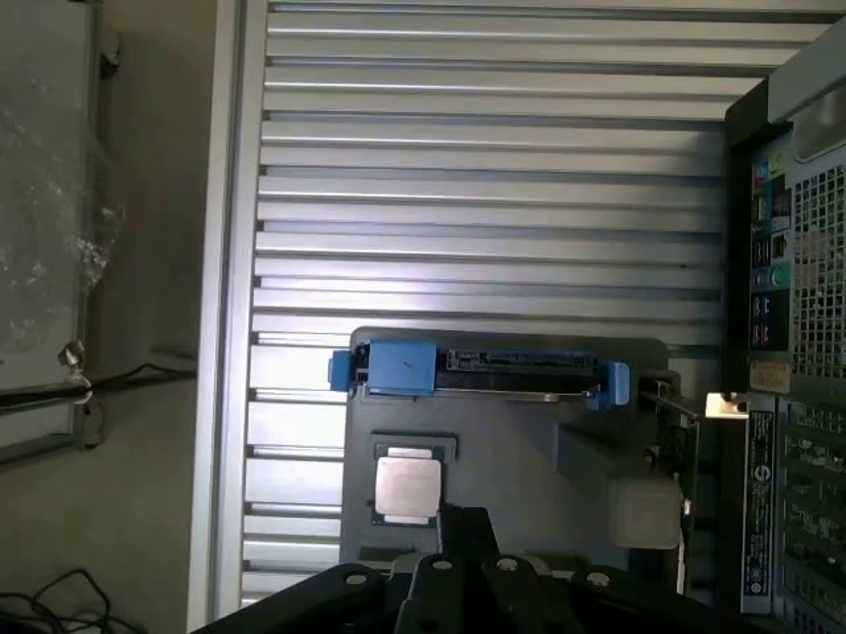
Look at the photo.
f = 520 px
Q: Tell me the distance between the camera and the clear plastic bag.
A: Around 106.9 cm.
